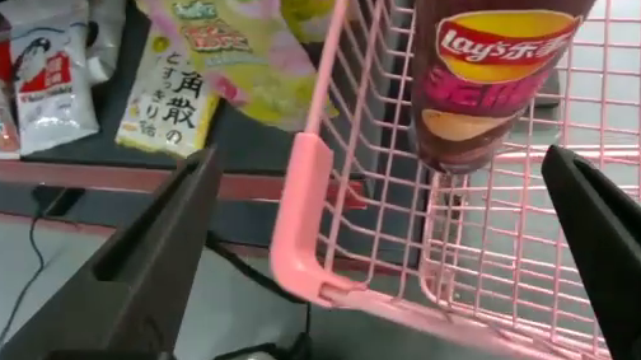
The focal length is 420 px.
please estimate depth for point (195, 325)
103.7 centimetres.

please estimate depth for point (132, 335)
7.5 centimetres.

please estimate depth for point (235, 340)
99.1 centimetres.

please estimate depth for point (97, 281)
7.8 centimetres.

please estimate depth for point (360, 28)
28.8 centimetres.

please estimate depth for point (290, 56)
35.6 centimetres.

